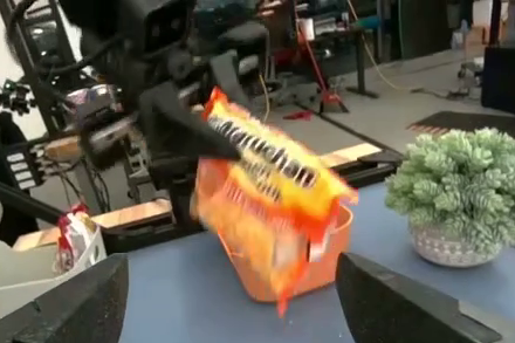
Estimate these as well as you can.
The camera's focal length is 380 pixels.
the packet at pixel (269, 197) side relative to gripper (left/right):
right
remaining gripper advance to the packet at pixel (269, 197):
0.14m
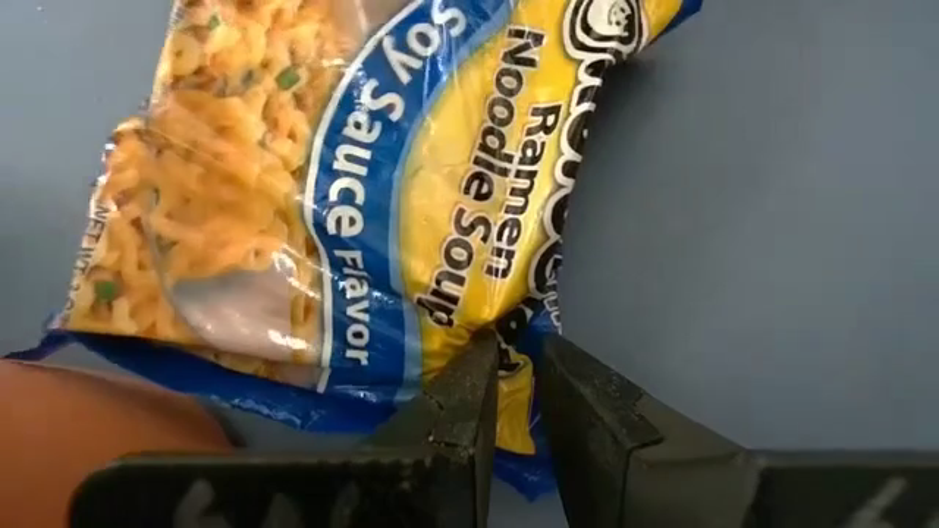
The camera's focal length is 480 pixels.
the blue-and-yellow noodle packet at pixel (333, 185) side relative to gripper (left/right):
left
